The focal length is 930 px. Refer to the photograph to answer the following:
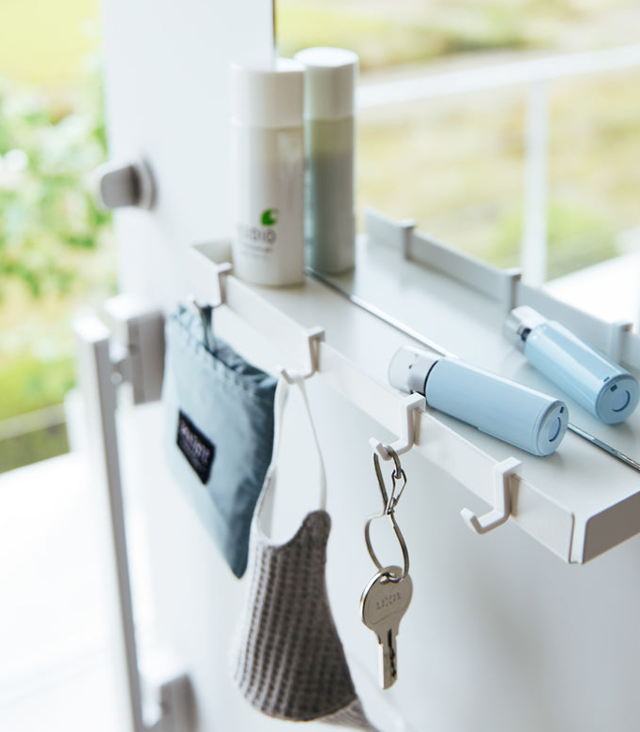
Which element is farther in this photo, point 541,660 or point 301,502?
point 301,502

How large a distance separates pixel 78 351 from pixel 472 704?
0.48 m

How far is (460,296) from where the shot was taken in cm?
59

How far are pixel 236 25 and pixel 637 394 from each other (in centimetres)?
41

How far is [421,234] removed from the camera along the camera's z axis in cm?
63

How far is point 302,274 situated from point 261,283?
0.09ft

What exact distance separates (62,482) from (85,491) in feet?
0.21

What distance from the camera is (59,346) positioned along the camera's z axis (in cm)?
255

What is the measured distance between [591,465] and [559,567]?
0.38ft

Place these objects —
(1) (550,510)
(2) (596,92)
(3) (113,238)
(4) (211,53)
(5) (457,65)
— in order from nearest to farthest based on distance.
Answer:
(1) (550,510) → (2) (596,92) → (5) (457,65) → (4) (211,53) → (3) (113,238)

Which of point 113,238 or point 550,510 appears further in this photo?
point 113,238

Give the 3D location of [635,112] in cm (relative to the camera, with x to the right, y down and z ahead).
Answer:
(16, -12, 46)

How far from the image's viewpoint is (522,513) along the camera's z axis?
0.42 metres

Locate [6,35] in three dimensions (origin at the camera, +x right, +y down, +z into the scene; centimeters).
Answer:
(-92, -97, 281)

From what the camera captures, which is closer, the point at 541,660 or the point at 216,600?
the point at 541,660

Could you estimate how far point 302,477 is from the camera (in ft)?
2.51

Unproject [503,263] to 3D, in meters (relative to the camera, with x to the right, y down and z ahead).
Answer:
(0.11, -0.06, 0.56)

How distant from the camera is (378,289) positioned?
2.03 ft

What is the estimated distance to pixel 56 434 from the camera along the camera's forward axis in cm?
271

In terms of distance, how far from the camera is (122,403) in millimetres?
2474

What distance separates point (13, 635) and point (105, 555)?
36.1 inches

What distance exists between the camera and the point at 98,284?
7.80ft

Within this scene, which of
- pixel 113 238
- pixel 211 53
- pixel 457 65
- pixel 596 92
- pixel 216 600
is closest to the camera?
pixel 596 92
